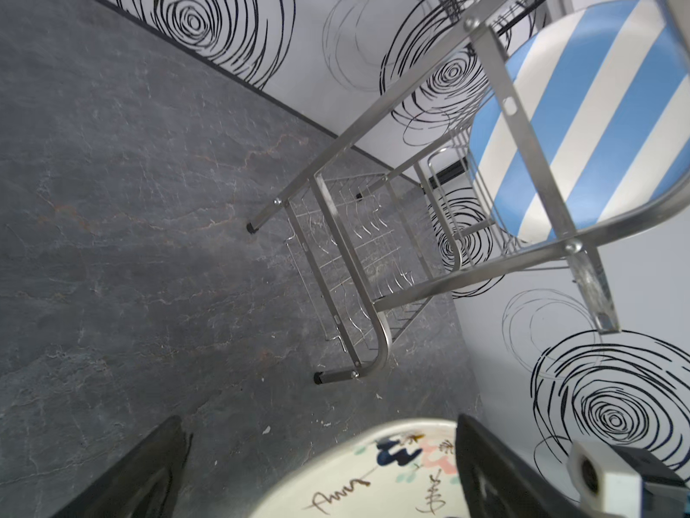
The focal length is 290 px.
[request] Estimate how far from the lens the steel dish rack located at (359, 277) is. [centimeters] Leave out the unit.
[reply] 31.9
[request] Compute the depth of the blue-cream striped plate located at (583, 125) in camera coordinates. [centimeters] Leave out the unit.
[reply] 29.9
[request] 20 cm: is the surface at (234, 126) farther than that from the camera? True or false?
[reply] true
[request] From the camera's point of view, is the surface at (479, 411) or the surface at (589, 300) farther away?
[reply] surface at (479, 411)
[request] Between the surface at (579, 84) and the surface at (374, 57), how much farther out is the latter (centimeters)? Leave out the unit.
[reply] 28.4
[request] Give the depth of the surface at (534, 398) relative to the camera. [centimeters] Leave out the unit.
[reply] 74.5
